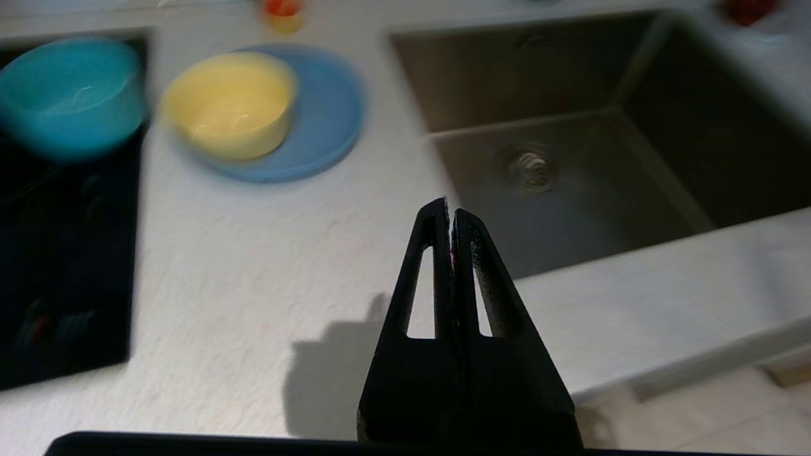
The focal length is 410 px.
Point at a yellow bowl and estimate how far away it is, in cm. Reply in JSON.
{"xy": [229, 97], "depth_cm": 43.7}
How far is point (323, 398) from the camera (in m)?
0.300
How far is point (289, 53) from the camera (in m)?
0.494
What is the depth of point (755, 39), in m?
0.609
